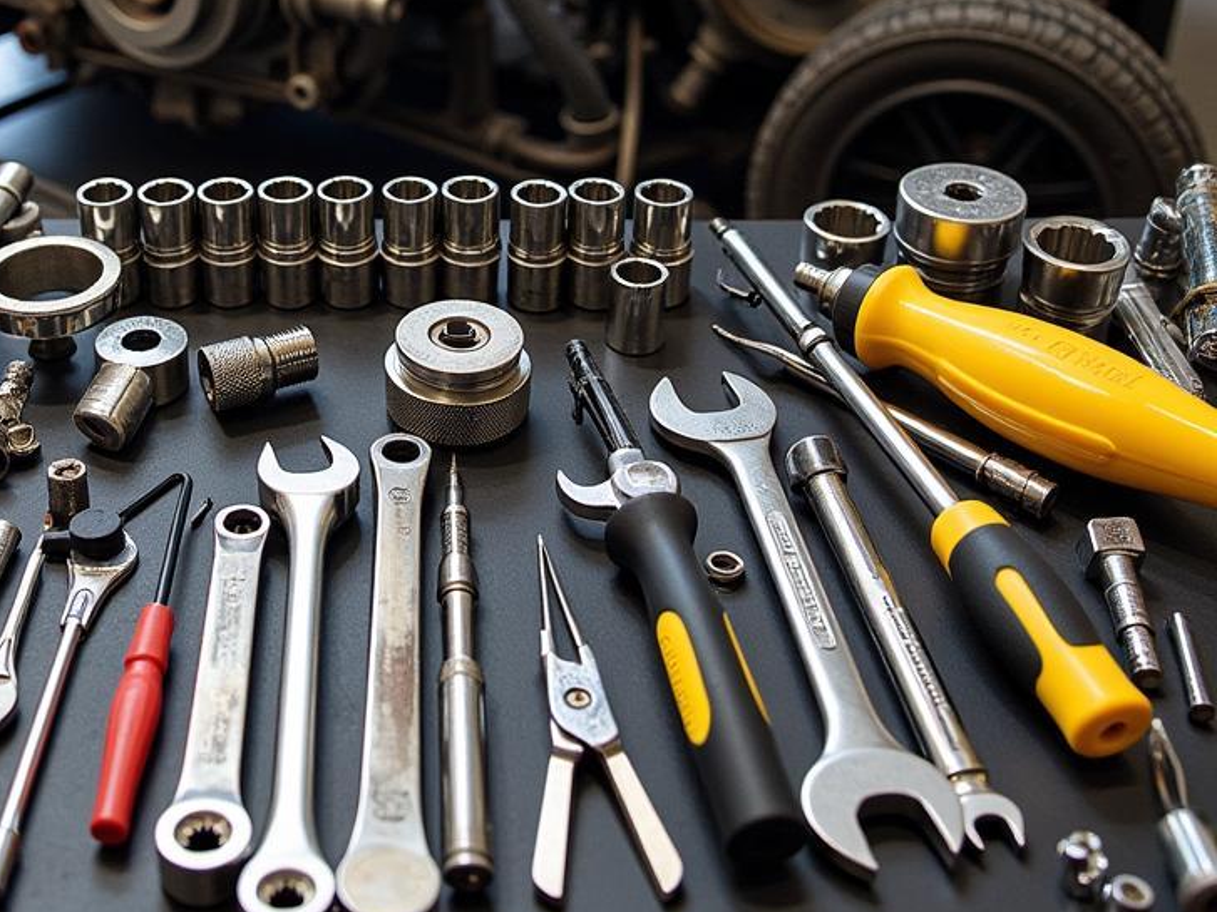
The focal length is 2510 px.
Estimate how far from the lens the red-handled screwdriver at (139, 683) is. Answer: 76.2 cm
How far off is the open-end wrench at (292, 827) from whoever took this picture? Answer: 71.8 cm
